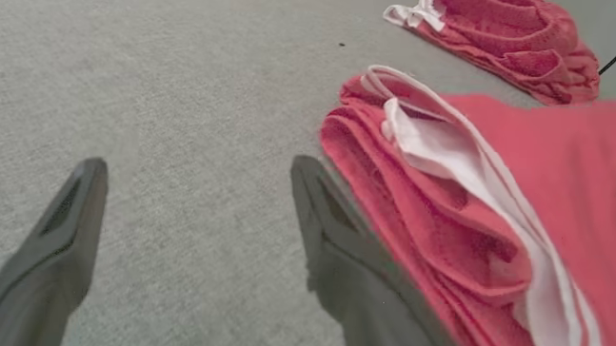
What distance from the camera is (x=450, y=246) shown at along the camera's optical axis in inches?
7.29

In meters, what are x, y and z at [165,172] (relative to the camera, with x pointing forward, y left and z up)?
(0.172, 0.054, 0.000)

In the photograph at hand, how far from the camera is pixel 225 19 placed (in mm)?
305

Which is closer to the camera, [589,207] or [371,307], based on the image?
[371,307]

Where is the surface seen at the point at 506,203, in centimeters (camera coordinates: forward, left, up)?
(18.8, -6.9, -1.1)

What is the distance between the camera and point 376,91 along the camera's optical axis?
0.228 meters

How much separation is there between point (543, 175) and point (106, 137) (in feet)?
0.572

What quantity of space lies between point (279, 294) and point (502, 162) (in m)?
0.111

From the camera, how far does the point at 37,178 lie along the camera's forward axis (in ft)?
0.474

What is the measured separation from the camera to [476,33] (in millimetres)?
379

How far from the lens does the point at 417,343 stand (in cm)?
7.1

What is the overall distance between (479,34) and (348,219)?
331mm

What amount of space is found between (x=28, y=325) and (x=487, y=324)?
0.142 metres

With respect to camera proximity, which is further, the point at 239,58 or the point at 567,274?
the point at 239,58

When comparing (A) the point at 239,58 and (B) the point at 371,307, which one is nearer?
(B) the point at 371,307

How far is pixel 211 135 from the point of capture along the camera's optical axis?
0.654 feet

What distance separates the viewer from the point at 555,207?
198 millimetres

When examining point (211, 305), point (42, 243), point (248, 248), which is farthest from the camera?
point (248, 248)

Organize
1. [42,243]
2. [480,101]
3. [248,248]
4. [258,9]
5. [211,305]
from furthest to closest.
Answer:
1. [258,9]
2. [480,101]
3. [248,248]
4. [211,305]
5. [42,243]

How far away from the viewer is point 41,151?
153mm

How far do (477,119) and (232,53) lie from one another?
13.1cm

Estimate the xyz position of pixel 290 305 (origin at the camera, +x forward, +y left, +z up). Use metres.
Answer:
(0.155, 0.006, -0.042)

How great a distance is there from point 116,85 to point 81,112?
0.095 ft
